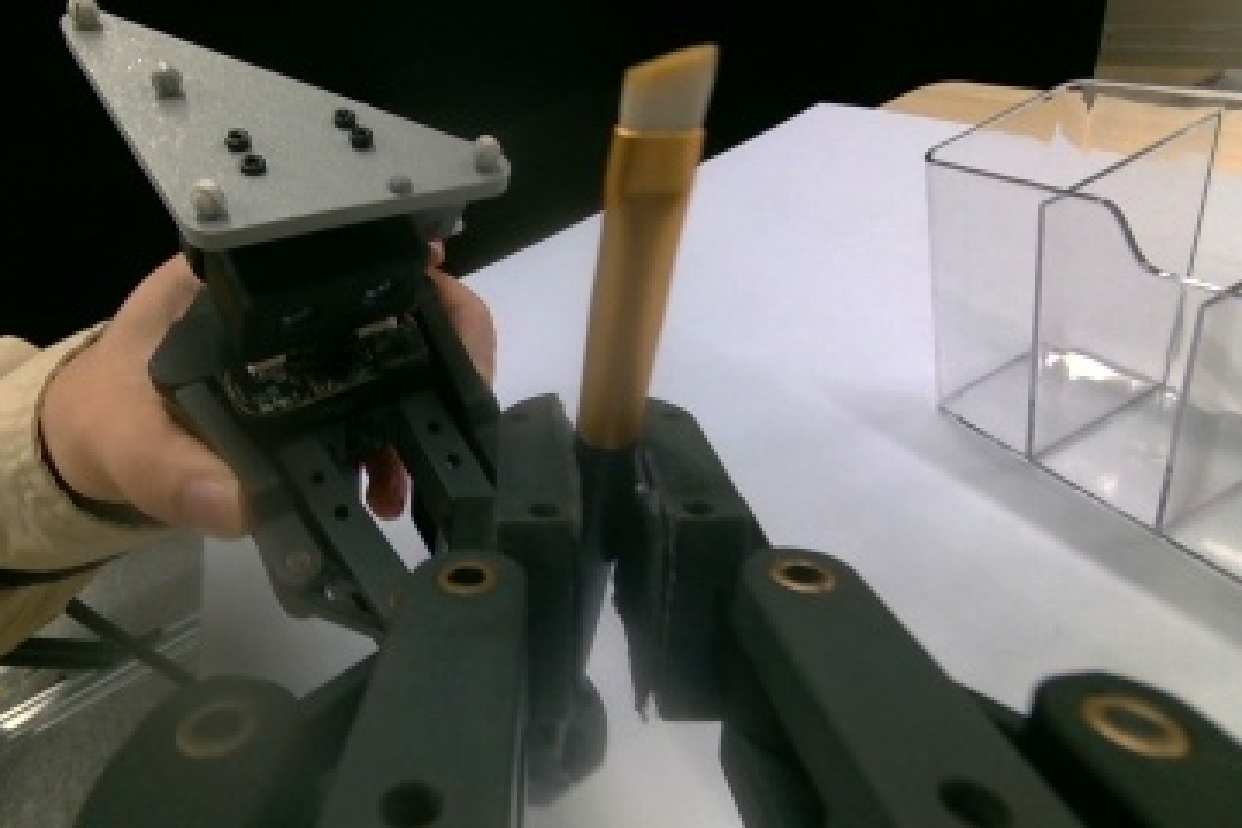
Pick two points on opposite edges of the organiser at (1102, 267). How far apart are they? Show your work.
True span: about 12.6 cm
Opposite edges: (1090, 81), (1090, 495)
Span in the image = 495 - 81 = 414 px
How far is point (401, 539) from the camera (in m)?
0.330
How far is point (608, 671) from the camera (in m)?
0.244
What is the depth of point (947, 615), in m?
0.218
